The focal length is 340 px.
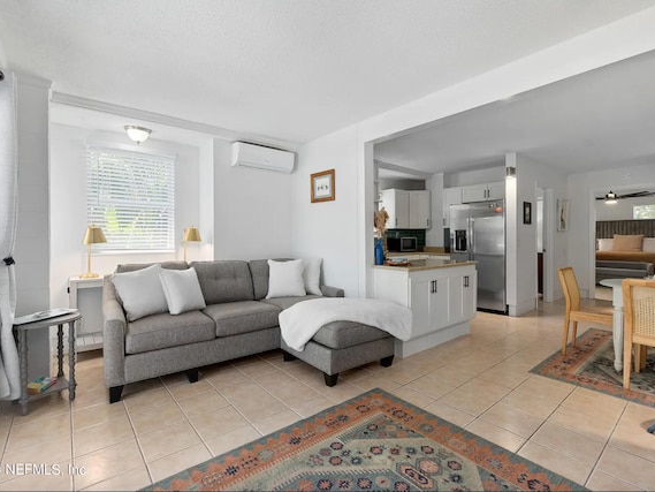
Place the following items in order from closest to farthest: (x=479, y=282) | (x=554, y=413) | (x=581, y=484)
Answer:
(x=581, y=484) → (x=554, y=413) → (x=479, y=282)

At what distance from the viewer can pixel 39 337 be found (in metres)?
2.67

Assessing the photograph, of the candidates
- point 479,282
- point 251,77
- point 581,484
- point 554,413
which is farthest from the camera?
point 479,282

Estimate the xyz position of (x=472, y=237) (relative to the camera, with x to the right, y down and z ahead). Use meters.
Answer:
(2.40, -0.13, 5.66)

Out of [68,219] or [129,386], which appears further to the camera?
[68,219]

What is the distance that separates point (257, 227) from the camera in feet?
14.6

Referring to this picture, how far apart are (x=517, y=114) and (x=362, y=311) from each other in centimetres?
263

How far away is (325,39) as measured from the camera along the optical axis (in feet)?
7.22

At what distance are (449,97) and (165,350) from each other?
312 centimetres

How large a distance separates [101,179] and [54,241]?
795 millimetres

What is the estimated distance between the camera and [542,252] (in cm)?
624

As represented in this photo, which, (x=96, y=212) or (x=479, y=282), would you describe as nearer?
(x=96, y=212)

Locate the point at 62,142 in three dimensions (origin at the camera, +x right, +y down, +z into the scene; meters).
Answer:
(-2.74, -1.07, 3.54)

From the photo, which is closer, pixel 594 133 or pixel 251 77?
pixel 251 77

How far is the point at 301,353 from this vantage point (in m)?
2.94

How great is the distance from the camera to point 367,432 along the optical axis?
203 cm

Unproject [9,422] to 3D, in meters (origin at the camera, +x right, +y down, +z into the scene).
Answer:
(-2.01, 1.12, 2.16)

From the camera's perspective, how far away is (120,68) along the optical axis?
2.57 m

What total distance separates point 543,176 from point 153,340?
6.26 m

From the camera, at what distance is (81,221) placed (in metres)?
3.64

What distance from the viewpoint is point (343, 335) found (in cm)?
269

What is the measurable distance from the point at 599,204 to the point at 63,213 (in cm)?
1202

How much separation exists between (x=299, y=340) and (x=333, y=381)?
0.42 meters
